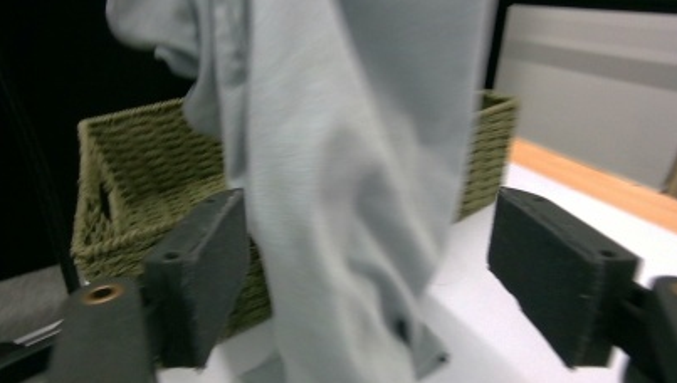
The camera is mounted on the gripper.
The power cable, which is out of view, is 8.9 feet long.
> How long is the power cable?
8.9 feet
> Camera-to-spot at pixel (553, 106) range?
142.8 cm.
> What is the direct line distance between the spot at pixel (91, 135) and the spot at pixel (360, 31)?
35.2 cm.
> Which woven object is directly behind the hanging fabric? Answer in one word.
Basket
> How far from the spot at pixel (439, 136) is the basket near (143, 178)?
38.0 cm.
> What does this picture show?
A pale grey-blue cloth hangs in front of a woven green basket on a white surface, between the dark jaws of a gripper.
